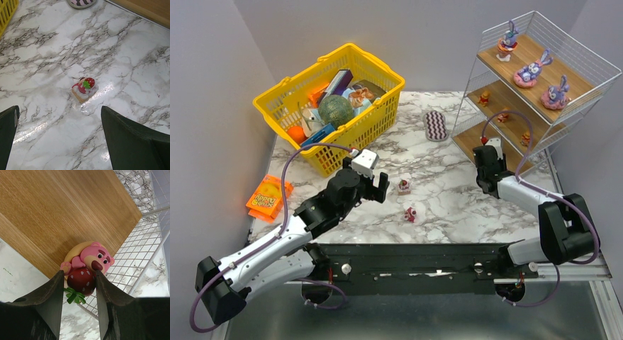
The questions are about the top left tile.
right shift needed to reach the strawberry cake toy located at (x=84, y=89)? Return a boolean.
True

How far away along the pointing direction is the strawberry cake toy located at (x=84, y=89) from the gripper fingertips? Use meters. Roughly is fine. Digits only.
0.11

